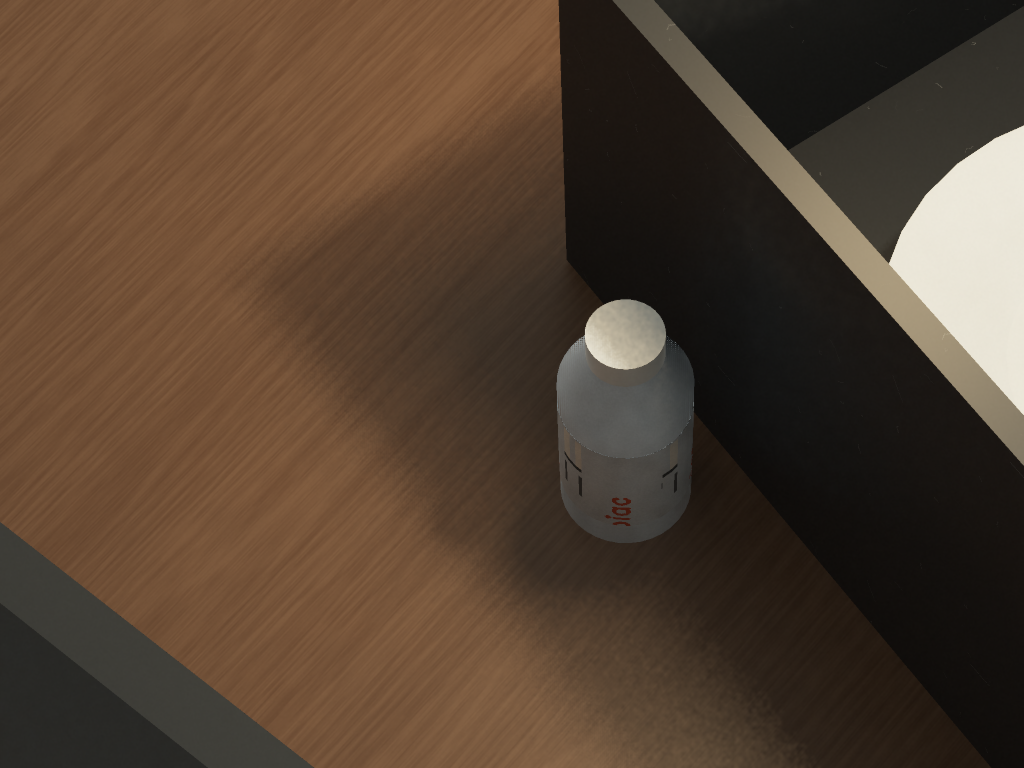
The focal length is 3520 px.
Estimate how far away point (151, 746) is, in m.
1.071
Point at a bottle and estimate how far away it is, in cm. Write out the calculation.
Location: (625, 425)
Endpoints: (558, 421), (692, 421)
Apparent size = 692 − 558 = 134 px
Actual size ≈ 5.1 cm
Depth = focal length × actual size ÷ apparent size = 3520 × 5.1 ÷ 134 = 134.0 cm
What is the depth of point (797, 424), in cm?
131.9
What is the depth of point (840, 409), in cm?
127.1
